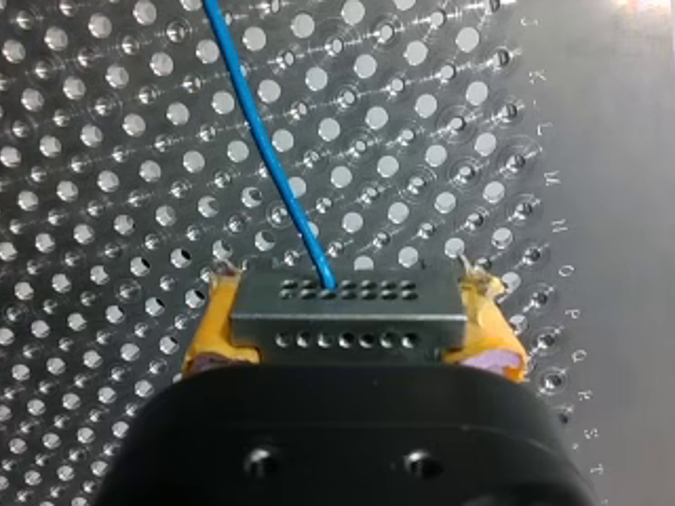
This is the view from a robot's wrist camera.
Q: What's the distance from my viewpoint to the spot at pixel (45, 443)?
A: Roughly 13.0 in.
Q: Identify the one closer to the camera: the spot at pixel (606, 55) or the spot at pixel (13, 437).
A: The spot at pixel (606, 55) is closest.
Q: In this picture, how far from the camera is the spot at pixel (616, 47)?
A: Its depth is about 9.6 in.
Q: Give me the range from the camera to the spot at pixel (332, 235).
A: That's 10.8 in.
Q: What distance separates the spot at pixel (475, 76) from the spot at pixel (340, 173)?
A: I'd say 2.6 in.
Q: What is the distance between the camera and the spot at pixel (475, 76)?
A: I'd say 9.8 in.
Q: I'd like the distance from the camera to the spot at pixel (340, 173).
A: It's 10.5 in away.
